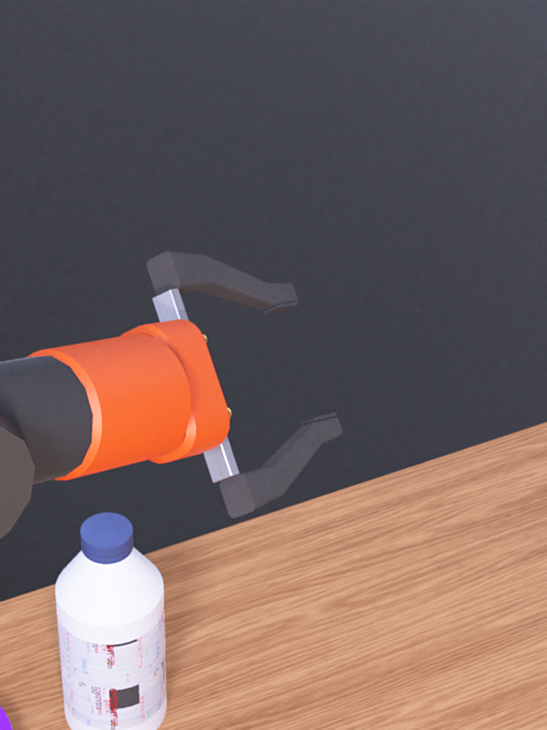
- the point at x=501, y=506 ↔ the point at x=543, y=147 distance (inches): 68.4
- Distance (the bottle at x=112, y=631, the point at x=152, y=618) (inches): 1.1
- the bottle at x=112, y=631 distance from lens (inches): 40.7
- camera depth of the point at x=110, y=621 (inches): 40.6
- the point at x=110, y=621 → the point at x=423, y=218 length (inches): 70.5
